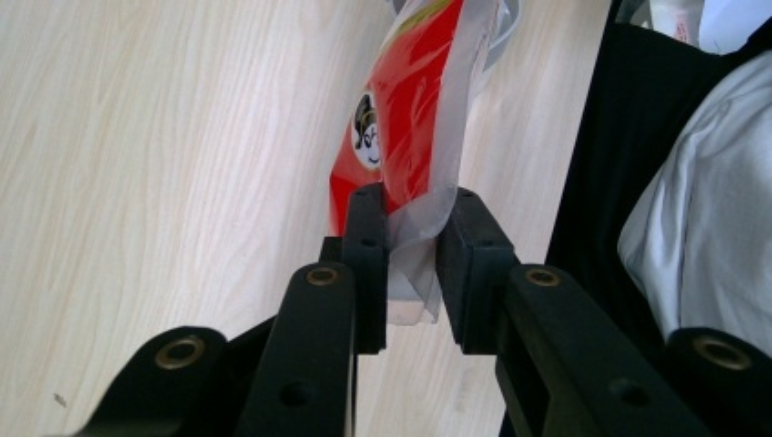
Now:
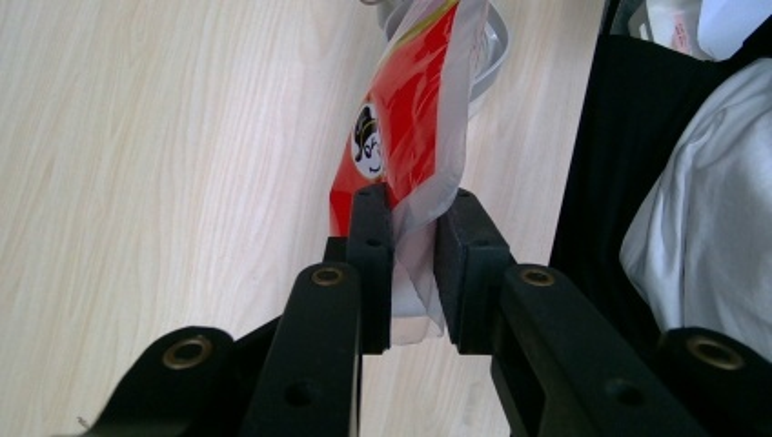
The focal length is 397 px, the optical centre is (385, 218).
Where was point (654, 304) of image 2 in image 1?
[651, 295]
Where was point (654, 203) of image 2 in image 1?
[655, 193]
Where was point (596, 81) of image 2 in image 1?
[601, 68]
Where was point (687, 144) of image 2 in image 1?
[691, 134]
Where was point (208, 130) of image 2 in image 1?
[201, 99]
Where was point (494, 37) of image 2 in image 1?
[504, 11]
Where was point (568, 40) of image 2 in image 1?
[577, 22]
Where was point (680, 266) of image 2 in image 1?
[679, 257]
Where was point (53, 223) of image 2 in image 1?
[34, 190]
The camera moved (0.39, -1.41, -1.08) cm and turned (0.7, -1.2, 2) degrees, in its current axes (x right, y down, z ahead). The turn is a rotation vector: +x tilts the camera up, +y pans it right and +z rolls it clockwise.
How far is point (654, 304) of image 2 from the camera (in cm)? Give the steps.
Match in image 1: (651, 295)
Lens distortion: small
With the camera's turn undone = (651, 295) rotated by (-0.7, 1.2, -2) degrees = (667, 292)
Shift in x = 667 - 654 = 13 px
Pixels from centre = 667 - 385 = 282 px
Depth = (focal length · move right - pixels from centre · move ahead) / shift = (397 · 0.39 - 282 · (-1.08)) / 13 = (154.83 - (-304.56)) / 13 = 459.39 / 13 = 35.3 cm
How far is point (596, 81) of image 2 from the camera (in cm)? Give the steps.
Match in image 1: (601, 68)
Lens distortion: small
With the camera's turn undone = (601, 68) rotated by (-0.7, 1.2, -2) degrees = (606, 64)
Shift in y = 64 - 81 = -17 px
Pixels from centre = 64 - 218 = -154 px
Depth = (focal length · move down - pixels from centre · move ahead) / shift = (397 · (-1.41) - (-154) · (-1.08)) / (-17) = (-559.77 - 166.32) / (-17) = -726.09 / (-17) = 42.7 cm
